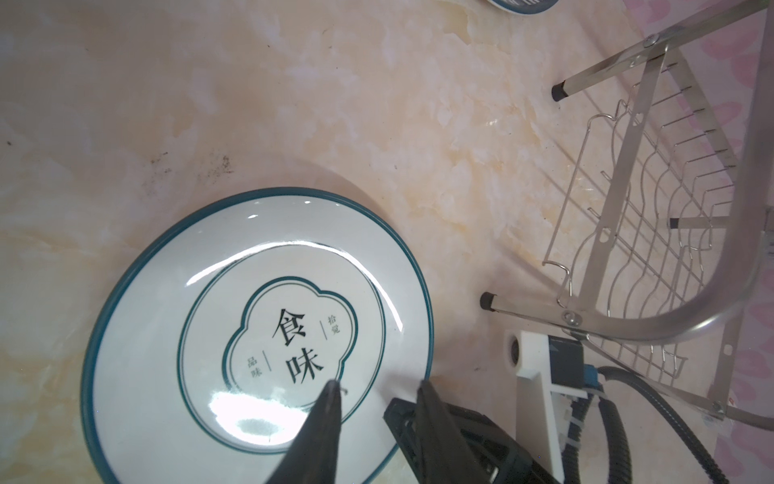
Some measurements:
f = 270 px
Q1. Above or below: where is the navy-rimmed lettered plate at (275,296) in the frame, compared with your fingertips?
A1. The navy-rimmed lettered plate at (275,296) appears above the fingertips in the frame.

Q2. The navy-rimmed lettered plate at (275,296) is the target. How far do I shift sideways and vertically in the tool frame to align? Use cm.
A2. It's 6.4 cm to the left and 2.0 cm down.

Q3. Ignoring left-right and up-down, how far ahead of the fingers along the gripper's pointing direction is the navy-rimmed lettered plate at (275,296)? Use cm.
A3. Roughly 8.1 cm ahead of the tips.

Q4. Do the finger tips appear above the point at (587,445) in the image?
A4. Yes.

